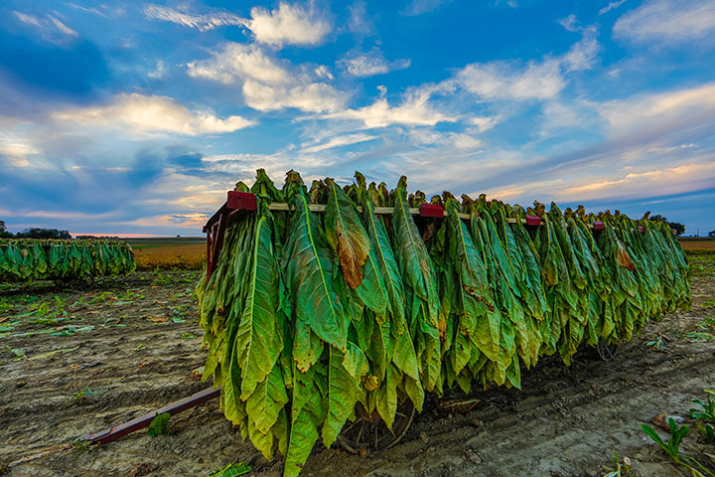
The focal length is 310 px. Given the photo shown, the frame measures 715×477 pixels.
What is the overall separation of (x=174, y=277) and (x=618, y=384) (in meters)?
17.6

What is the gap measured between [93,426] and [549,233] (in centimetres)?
523

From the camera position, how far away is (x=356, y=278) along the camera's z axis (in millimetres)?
2010

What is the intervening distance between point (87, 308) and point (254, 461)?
9336 mm

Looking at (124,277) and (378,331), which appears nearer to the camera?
(378,331)

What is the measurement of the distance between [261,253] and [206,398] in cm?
216

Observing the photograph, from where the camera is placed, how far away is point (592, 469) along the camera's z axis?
2.37 meters

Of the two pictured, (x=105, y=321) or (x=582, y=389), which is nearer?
(x=582, y=389)

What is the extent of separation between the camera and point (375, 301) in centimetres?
203

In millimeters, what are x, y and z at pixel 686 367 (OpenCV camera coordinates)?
(4556, 1780, 4258)

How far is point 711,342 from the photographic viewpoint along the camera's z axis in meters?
5.22

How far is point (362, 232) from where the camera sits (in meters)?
2.14

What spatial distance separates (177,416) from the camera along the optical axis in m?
3.27

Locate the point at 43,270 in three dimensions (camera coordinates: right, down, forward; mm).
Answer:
(-10711, 1100, 10484)

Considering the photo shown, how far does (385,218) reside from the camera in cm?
266

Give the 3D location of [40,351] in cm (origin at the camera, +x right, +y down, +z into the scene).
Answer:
(-539, 191, 522)

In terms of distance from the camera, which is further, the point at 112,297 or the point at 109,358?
the point at 112,297

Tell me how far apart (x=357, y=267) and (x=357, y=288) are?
15cm

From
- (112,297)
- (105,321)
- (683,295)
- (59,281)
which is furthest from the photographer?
(59,281)

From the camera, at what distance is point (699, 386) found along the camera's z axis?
3.71 meters

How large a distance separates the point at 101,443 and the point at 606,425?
4.72 meters

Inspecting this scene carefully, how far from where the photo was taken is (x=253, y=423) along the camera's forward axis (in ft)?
6.17

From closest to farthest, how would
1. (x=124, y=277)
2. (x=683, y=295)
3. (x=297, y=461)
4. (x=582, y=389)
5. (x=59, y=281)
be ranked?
(x=297, y=461)
(x=582, y=389)
(x=683, y=295)
(x=59, y=281)
(x=124, y=277)
